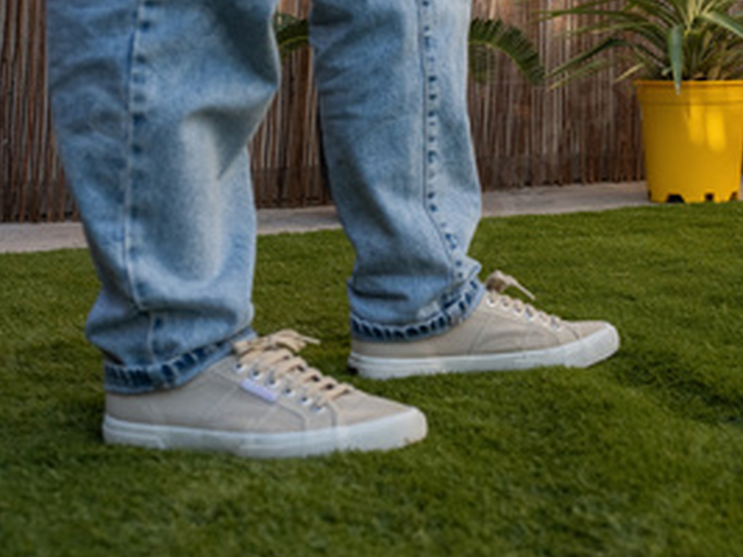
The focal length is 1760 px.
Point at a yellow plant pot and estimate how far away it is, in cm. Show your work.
Pixel: (694, 137)
Edge pixels: (691, 201), (694, 82)
Apparent size = √((694 − 691)² + (201 − 82)²) = 119 px
Actual size ≈ 23.8 cm
Depth = focal length × actual size ÷ apparent size = 1760 × 23.8 ÷ 119 = 352.0 cm
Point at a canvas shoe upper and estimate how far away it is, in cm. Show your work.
Pixel: (262, 408)
Edge pixels: (107, 405), (421, 413)
Apparent size = √((421 − 107)² + (413 − 405)²) = 314 px
Actual size ≈ 27.1 cm
Depth = focal length × actual size ÷ apparent size = 1760 × 27.1 ÷ 314 = 151.9 cm
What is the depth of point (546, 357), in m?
1.763
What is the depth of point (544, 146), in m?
3.879
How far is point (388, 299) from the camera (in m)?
1.715
